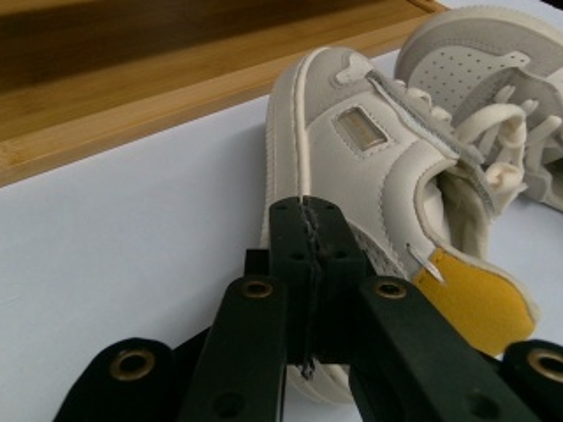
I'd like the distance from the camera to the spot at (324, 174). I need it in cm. ~15 centimeters
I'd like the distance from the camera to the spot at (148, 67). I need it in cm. ~25 centimeters
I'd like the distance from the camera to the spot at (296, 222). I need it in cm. ~10 centimeters
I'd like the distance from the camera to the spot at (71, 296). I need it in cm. ~15 centimeters
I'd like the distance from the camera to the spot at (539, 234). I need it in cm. ~21 centimeters
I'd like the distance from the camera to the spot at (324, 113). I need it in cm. ~17 centimeters
